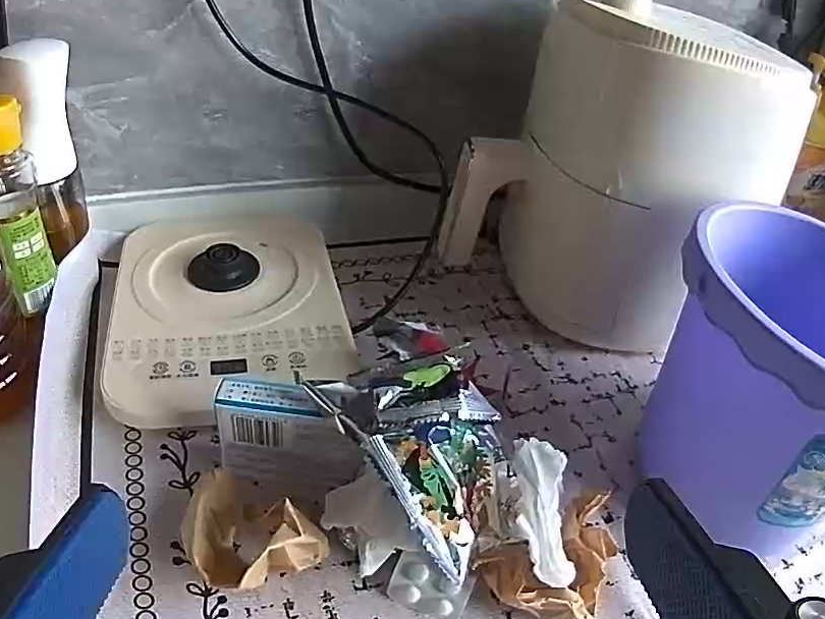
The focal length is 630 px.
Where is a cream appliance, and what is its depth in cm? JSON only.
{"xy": [212, 301], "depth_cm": 44.9}
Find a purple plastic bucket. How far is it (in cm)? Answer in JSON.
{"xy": [807, 356], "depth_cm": 23.3}
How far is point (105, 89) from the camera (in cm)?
45.6
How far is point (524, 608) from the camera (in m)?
0.286
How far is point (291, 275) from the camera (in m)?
0.483
